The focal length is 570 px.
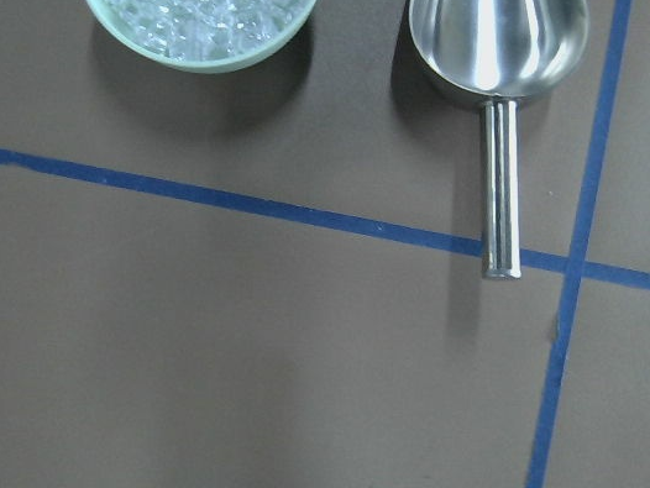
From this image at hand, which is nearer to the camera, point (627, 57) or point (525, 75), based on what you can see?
point (525, 75)

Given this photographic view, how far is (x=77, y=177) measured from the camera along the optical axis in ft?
1.138

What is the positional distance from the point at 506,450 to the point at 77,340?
264 mm

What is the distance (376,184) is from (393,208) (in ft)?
0.058

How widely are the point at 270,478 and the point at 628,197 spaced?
273 mm

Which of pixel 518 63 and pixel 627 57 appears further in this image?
pixel 627 57

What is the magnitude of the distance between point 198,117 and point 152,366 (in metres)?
0.153

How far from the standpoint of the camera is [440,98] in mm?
351

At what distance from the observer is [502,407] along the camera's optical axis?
1.116 ft

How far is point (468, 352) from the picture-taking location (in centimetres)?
34.2

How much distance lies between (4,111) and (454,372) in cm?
31.7

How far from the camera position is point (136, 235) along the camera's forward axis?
13.59 inches

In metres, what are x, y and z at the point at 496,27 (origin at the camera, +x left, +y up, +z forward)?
(-0.098, 0.124, 0.331)

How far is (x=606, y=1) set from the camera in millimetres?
354

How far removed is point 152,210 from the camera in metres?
0.346

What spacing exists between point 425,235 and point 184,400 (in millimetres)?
175

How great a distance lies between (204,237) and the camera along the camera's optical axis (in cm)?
34.5

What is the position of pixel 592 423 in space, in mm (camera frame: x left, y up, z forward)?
(-158, -106, 340)

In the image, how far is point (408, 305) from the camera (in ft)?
1.126

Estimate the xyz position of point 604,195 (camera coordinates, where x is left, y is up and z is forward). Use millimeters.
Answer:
(-169, 29, 347)
